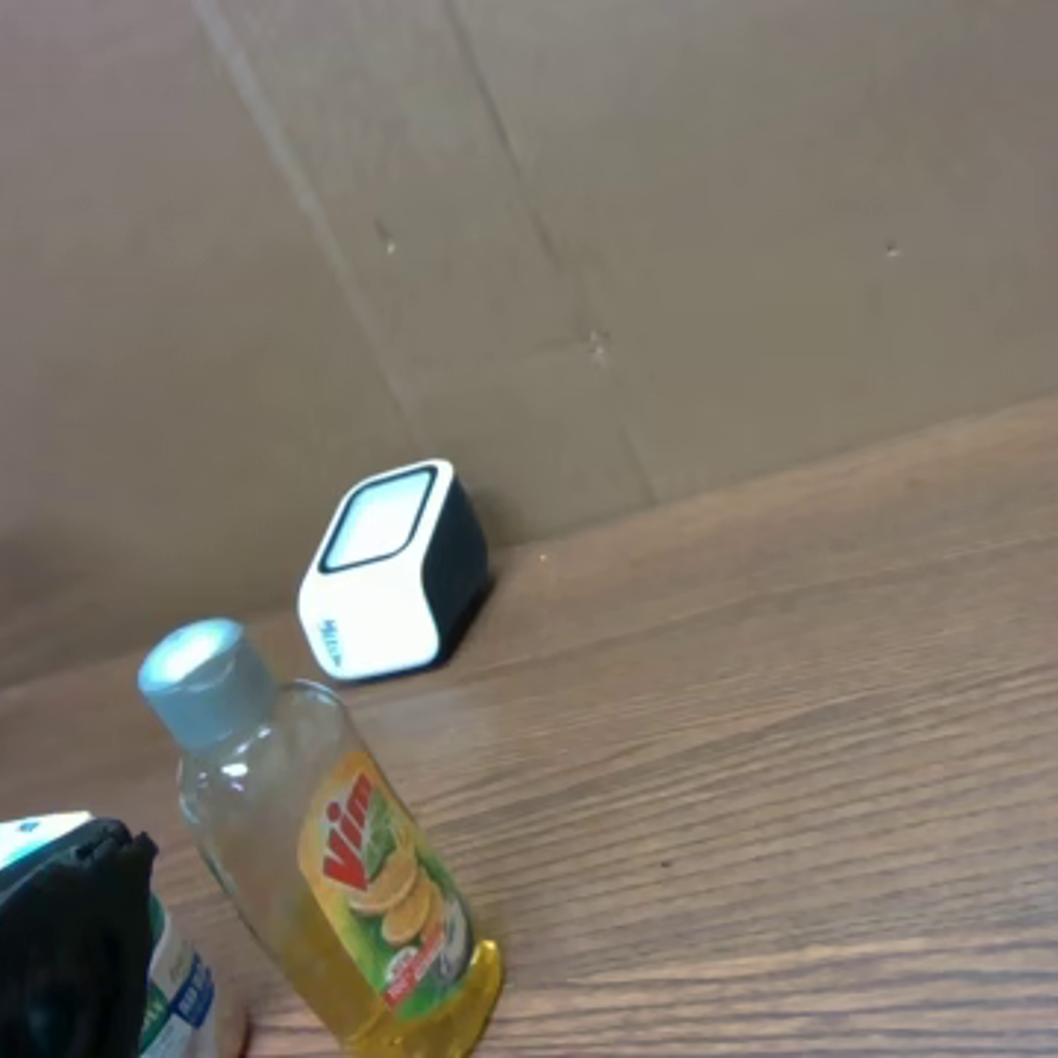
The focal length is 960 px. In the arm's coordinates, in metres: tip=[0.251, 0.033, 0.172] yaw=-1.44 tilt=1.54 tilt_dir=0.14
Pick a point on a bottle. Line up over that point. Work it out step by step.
Bottle: at (330, 871)
Spot straight below the gripper: below the image
Gap right in the image: about -0.142 m
Gap up in the image: about 0.136 m
Image right, in the arm's axes = (cos(yaw), sin(yaw)) = (cos(-1.44), sin(-1.44)) = (0.130, -0.991)
Image up, in the arm's axes = (-sin(yaw), cos(yaw)) = (0.991, 0.130)
Move = gap right * image right + gap up * image up = -0.142 * (0.130, -0.991) + 0.136 * (0.991, 0.130) = (0.116, 0.158) m
Goal = tip + move = (0.251, 0.033) + (0.116, 0.158) = (0.367, 0.191) m
Length of the move = sqrt(0.116^2 + 0.158^2) = 0.196 m
Lined up before moving (within 0.02 m)? 0.196 >= 0.02, so no
